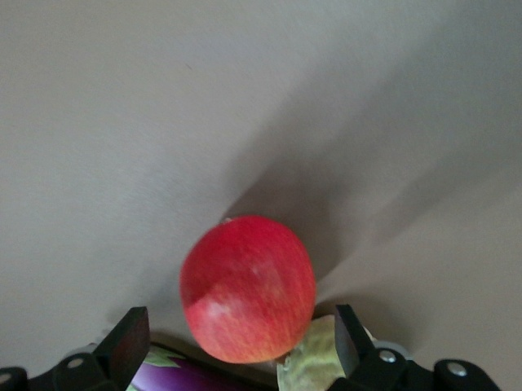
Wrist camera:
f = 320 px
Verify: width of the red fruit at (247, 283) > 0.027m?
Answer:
yes
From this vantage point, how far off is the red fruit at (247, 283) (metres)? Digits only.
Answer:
0.144
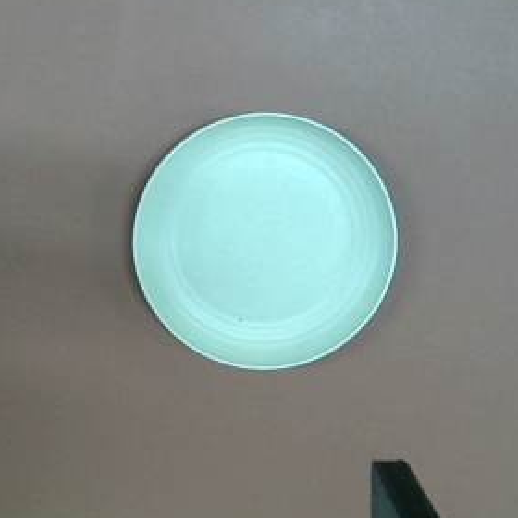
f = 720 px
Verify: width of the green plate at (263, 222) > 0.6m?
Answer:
no
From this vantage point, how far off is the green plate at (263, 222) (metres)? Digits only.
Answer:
0.625
